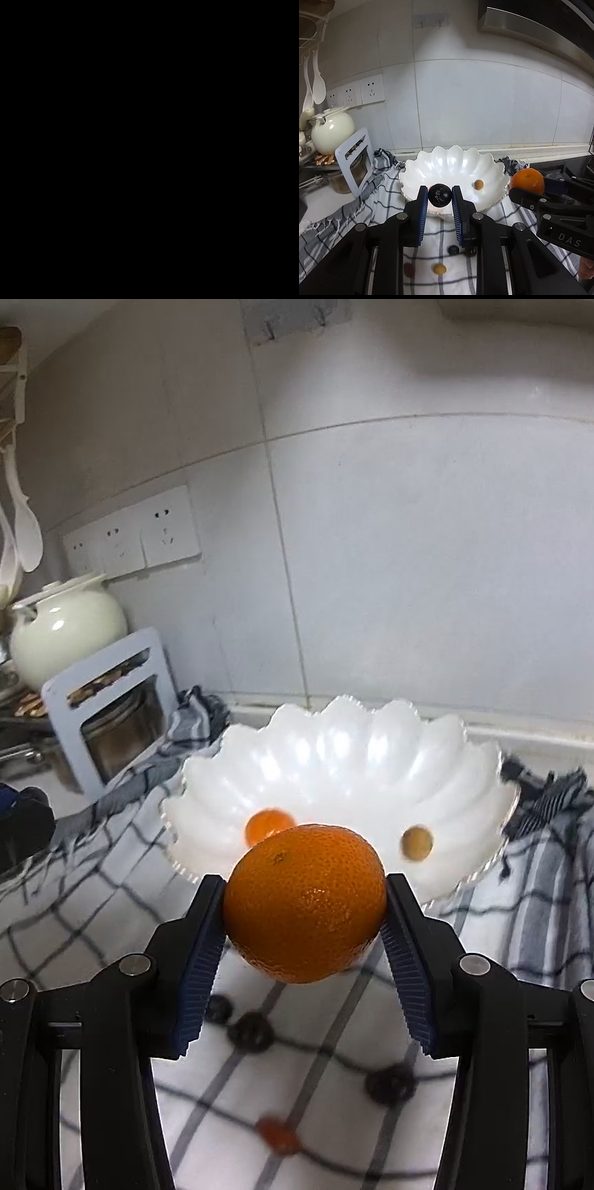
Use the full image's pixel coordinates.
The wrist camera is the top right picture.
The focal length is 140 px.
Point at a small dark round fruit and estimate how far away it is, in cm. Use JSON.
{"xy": [440, 195], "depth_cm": 11.8}
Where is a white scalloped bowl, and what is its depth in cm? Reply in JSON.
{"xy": [452, 159], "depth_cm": 46.7}
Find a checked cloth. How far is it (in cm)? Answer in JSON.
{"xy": [387, 195], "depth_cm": 37.4}
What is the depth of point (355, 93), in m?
0.383
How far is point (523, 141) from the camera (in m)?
0.491
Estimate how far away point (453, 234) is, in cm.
26.3
